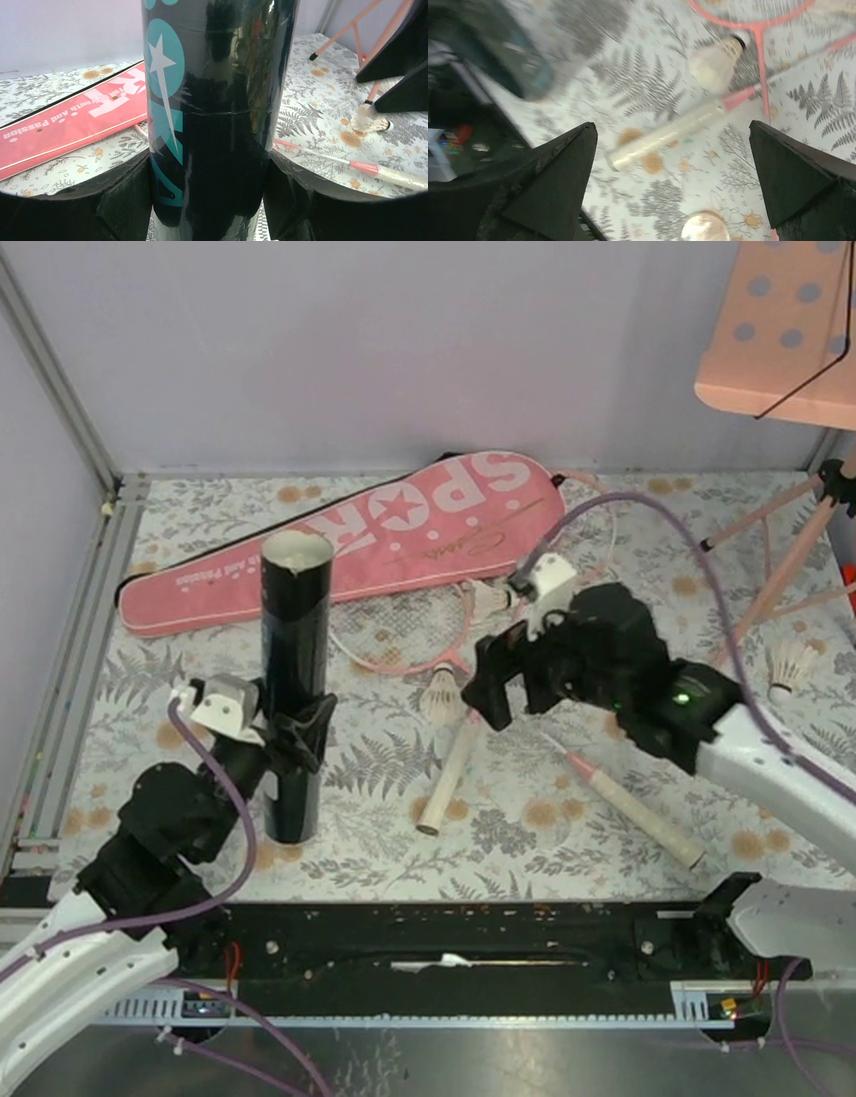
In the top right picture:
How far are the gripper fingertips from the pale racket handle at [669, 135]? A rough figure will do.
approx 20 centimeters

